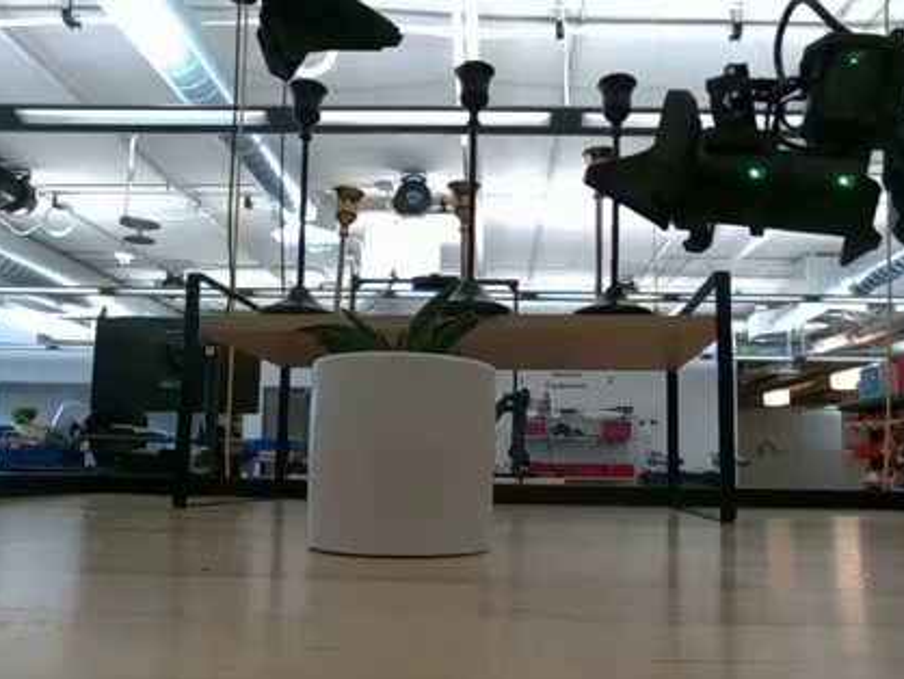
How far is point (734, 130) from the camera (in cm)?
51.2
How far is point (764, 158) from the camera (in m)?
0.50
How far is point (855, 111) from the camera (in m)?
0.48
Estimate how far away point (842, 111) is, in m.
0.48
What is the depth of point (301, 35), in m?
0.43
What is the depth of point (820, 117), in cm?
49.2
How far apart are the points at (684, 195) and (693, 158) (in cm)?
6.2
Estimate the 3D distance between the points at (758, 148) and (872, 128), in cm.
7.4
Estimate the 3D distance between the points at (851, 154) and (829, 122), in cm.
2.8
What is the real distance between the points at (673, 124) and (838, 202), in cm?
12.8
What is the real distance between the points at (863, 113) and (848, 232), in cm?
8.0
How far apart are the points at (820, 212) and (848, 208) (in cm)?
1.7
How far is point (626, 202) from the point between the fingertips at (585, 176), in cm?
4.2
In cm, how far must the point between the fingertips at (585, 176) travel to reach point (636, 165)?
4.8
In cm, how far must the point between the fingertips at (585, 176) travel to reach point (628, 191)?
5.1
